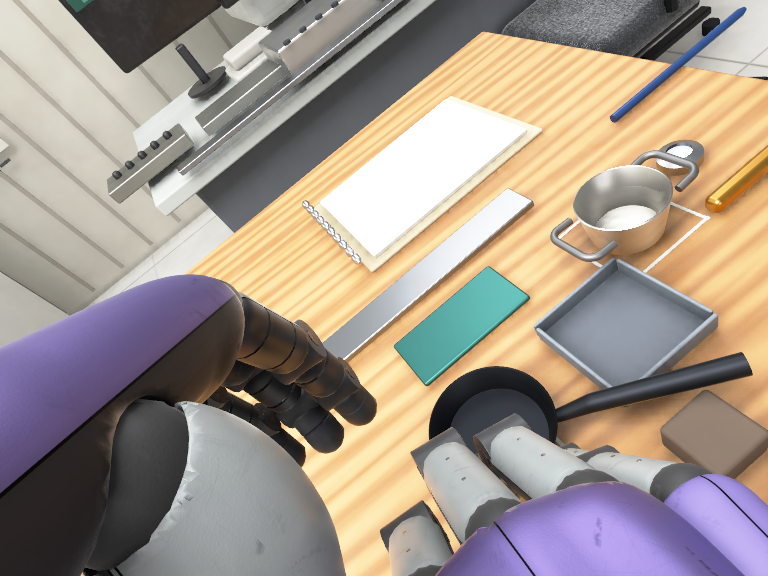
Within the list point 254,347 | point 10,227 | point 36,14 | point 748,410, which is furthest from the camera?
point 10,227

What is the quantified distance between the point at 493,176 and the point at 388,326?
0.319m

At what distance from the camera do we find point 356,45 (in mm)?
1500

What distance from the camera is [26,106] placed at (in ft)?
7.937

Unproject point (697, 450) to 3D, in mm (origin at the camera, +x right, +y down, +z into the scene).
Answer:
(270, 140, 424)

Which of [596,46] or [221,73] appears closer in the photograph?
[596,46]

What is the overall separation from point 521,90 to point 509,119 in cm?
9.7

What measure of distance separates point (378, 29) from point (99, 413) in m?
1.620

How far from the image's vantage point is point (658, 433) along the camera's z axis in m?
0.481

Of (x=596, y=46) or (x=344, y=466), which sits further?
(x=596, y=46)

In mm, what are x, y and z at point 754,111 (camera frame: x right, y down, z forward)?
(498, -237, 661)

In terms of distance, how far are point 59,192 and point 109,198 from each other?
237 millimetres

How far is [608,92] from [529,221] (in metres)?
0.294

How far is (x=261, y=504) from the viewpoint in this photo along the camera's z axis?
121 millimetres

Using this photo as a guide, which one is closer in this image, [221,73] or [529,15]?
[529,15]

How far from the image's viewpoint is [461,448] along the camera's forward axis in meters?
0.253

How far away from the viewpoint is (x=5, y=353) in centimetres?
10.7

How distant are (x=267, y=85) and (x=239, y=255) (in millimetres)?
732

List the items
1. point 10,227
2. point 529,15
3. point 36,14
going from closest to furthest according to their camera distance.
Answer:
point 529,15 → point 36,14 → point 10,227

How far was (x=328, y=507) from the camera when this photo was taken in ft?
1.958

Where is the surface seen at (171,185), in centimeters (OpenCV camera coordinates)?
(-64.6, -31.2, 149.6)

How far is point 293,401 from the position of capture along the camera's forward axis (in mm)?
317

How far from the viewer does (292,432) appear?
2.275 feet
